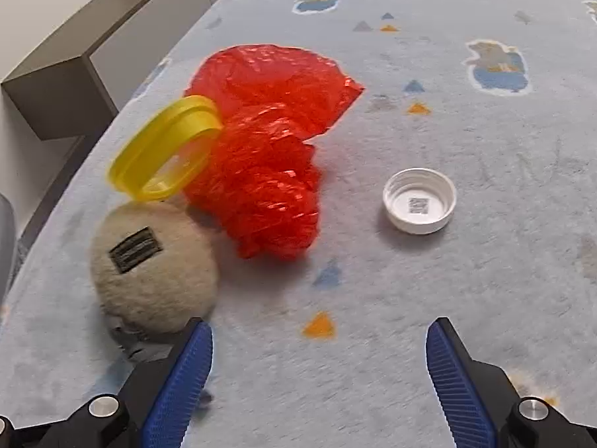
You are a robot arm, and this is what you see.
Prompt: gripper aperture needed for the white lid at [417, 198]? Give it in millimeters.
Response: 42

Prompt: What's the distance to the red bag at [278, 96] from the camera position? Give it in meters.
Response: 0.214

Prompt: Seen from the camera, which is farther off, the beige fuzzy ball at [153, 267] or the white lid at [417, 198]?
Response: white lid

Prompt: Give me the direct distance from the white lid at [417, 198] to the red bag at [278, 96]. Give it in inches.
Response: 3.9

